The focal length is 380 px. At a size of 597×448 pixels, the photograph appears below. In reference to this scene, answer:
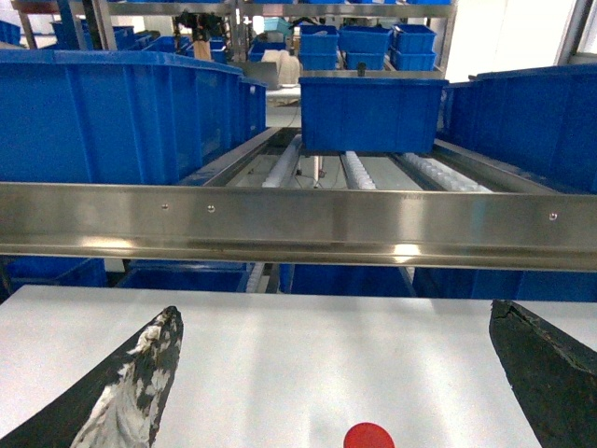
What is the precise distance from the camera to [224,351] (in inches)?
18.17

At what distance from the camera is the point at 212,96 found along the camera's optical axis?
64.1cm

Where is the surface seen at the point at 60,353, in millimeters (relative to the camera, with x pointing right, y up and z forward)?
(-299, -148, 455)

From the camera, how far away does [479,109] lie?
847mm

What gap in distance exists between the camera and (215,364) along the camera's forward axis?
0.444m

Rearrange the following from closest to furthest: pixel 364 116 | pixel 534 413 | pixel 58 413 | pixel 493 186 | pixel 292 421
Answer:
pixel 58 413, pixel 534 413, pixel 292 421, pixel 493 186, pixel 364 116

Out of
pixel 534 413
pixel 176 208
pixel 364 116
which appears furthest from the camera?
pixel 364 116

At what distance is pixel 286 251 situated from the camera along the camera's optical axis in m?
0.484

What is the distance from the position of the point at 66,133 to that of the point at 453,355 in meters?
0.536

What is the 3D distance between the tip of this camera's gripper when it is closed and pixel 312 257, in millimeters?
385

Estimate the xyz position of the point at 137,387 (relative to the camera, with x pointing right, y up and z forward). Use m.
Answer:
(-0.035, -0.032, 0.077)

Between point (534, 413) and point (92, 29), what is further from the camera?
point (92, 29)

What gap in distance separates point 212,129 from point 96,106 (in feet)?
0.795

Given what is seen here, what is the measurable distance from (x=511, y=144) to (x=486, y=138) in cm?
10.7

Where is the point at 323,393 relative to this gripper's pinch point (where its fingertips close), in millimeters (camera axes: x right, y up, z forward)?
(10, -154, 311)

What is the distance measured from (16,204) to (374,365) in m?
0.478

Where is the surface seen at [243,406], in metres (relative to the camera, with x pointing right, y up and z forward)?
(-0.066, -0.184, 0.395)

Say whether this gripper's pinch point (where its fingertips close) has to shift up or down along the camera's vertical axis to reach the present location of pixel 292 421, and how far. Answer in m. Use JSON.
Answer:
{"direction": "down", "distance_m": 0.170}

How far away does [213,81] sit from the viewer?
630 mm

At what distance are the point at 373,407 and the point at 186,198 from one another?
318mm

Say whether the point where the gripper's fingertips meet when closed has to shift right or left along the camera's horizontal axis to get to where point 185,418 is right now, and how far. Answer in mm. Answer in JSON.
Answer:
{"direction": "left", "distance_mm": 132}

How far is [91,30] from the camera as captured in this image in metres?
1.090

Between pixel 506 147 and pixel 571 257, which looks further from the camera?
pixel 506 147

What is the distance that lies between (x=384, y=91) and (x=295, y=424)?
745mm

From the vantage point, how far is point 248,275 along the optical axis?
3.592ft

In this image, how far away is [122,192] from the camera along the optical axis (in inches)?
17.71

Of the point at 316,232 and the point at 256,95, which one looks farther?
the point at 256,95
